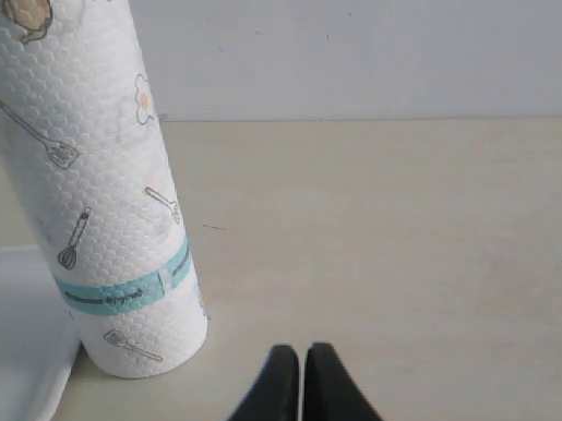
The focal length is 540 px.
Query: Is it false that the paper towel roll sits right of the photo's centre?
Result: yes
Query: Which side should I shove the paper towel roll from, left or right, so it slides out of the frame across the closer side edge?
Result: right
